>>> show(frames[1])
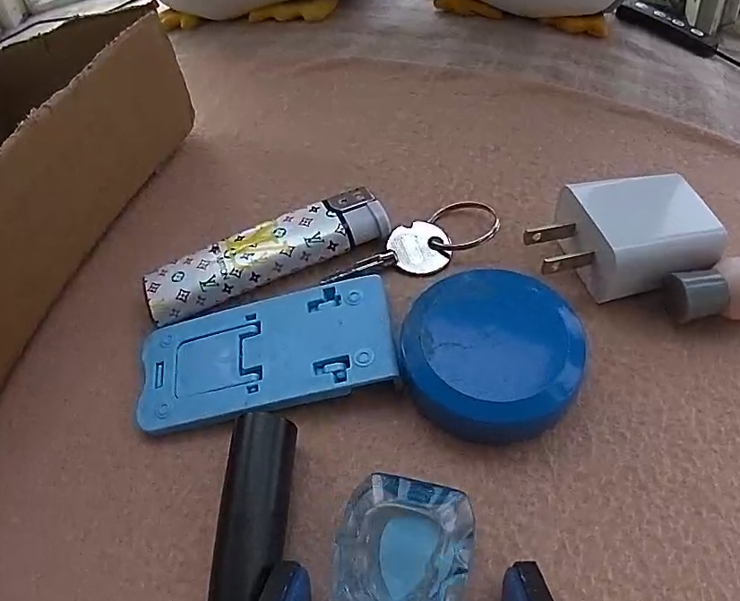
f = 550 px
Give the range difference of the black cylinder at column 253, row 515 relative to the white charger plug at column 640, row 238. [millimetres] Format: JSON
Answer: {"result_mm": -30}
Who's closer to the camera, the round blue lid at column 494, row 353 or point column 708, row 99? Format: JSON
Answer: {"result": "round blue lid at column 494, row 353"}
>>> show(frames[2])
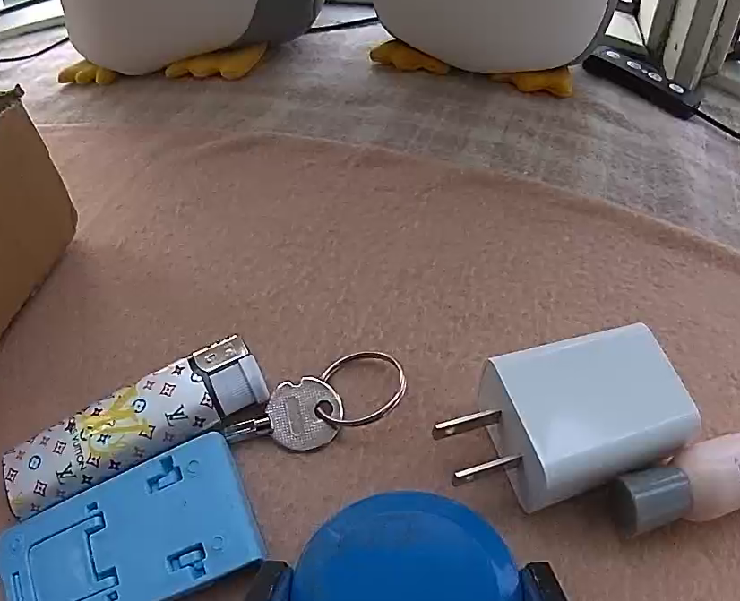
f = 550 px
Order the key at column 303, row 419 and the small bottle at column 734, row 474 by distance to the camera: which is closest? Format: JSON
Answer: {"result": "small bottle"}
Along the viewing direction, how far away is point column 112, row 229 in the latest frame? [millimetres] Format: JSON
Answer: {"result_mm": 204}
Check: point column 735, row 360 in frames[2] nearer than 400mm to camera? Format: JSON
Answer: {"result": true}
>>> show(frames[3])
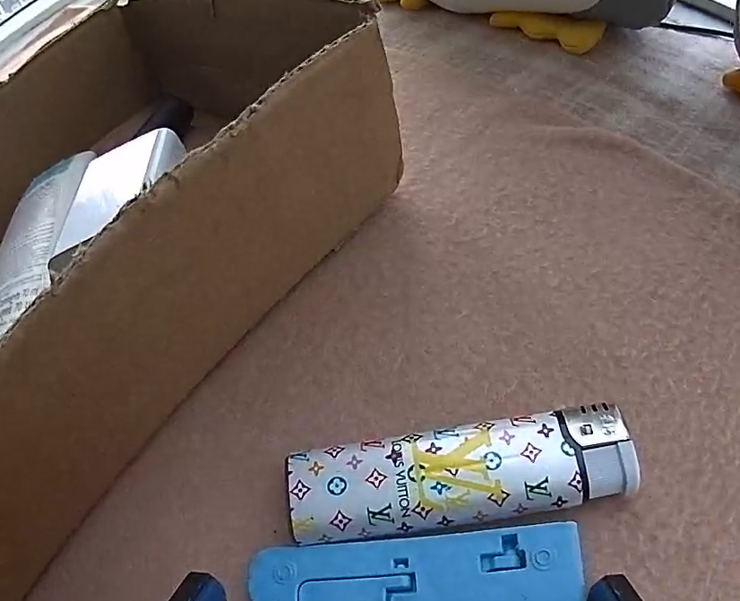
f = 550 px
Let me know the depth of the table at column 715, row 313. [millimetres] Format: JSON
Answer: {"result_mm": 142}
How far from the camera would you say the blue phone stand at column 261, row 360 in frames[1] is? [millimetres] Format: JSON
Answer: {"result_mm": 153}
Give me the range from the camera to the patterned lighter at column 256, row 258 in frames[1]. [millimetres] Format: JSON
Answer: {"result_mm": 173}
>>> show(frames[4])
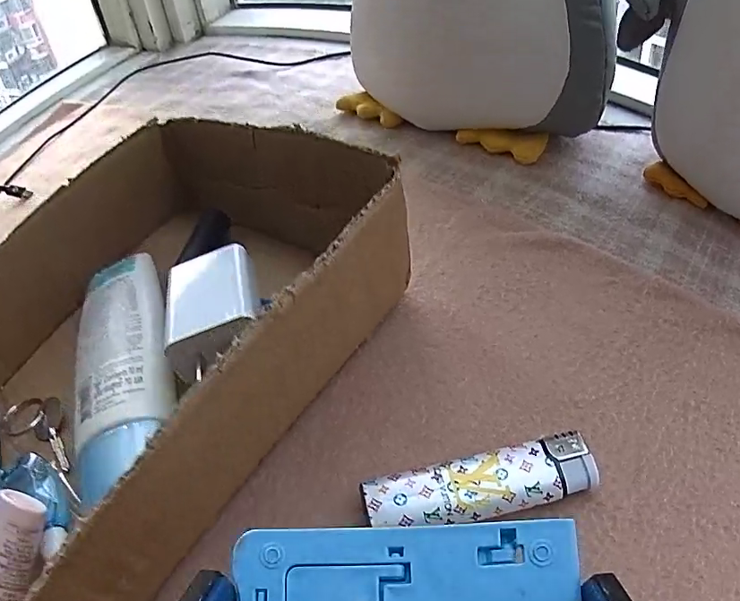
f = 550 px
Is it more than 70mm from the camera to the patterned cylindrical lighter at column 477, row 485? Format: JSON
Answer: {"result": true}
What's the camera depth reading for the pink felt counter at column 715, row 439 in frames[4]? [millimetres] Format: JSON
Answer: {"result_mm": 185}
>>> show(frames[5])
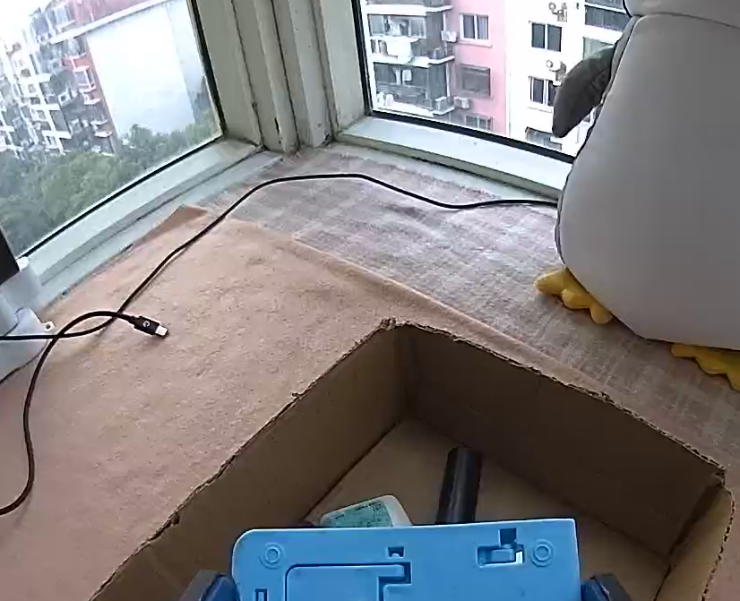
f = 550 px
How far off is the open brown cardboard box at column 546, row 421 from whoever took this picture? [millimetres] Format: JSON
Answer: {"result_mm": 221}
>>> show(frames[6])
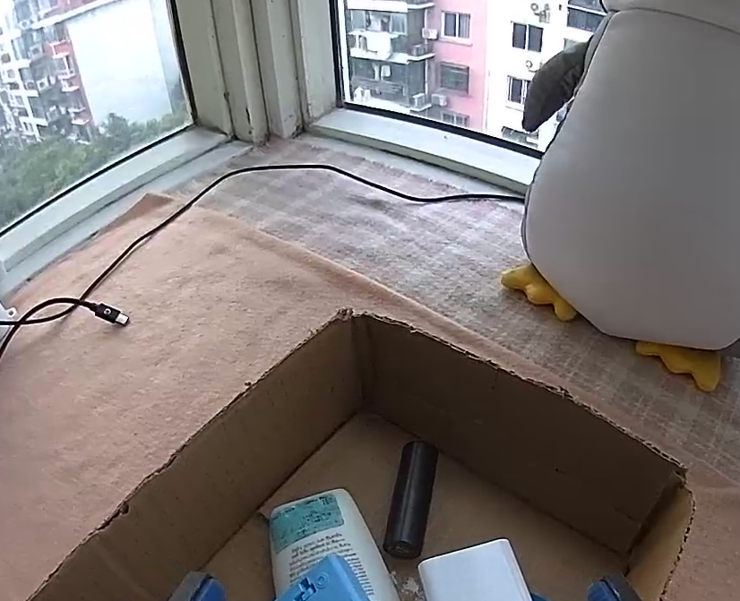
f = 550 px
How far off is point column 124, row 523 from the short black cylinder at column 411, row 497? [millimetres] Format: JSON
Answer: {"result_mm": 117}
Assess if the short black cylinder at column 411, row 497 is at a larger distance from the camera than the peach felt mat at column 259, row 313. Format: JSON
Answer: {"result": false}
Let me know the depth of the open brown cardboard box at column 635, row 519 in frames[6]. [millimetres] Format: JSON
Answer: {"result_mm": 193}
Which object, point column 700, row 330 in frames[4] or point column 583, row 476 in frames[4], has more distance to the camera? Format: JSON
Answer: {"result": "point column 700, row 330 in frames[4]"}
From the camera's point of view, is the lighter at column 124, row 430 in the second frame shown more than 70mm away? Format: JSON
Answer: {"result": true}
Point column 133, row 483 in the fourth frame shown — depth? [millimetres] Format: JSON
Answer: {"result_mm": 133}
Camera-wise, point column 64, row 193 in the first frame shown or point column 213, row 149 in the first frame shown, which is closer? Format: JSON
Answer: {"result": "point column 64, row 193 in the first frame shown"}
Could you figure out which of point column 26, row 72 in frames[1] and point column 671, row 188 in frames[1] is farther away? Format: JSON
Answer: {"result": "point column 26, row 72 in frames[1]"}
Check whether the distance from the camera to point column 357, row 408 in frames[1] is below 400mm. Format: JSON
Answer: {"result": true}
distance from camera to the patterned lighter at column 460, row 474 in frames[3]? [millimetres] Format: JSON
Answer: {"result_mm": 116}
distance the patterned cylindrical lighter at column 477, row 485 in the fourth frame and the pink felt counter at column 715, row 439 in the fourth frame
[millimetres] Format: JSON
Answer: {"result_mm": 103}
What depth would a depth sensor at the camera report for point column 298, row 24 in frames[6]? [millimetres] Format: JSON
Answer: {"result_mm": 509}
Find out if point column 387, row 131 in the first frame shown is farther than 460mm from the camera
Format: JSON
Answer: {"result": false}
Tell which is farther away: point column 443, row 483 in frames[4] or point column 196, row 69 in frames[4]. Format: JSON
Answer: {"result": "point column 196, row 69 in frames[4]"}
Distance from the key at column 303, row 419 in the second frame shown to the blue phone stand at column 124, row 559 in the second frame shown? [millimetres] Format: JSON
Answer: {"result_mm": 59}
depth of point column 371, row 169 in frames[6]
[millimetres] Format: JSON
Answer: {"result_mm": 508}
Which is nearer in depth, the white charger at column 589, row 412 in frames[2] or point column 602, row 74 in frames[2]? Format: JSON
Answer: {"result": "white charger at column 589, row 412 in frames[2]"}
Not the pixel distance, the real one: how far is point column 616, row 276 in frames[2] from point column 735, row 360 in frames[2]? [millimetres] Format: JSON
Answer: {"result_mm": 49}
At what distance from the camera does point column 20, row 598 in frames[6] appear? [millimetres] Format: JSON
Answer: {"result_mm": 208}
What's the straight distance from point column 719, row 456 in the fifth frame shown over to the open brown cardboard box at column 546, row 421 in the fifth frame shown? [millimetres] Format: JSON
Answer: {"result_mm": 115}
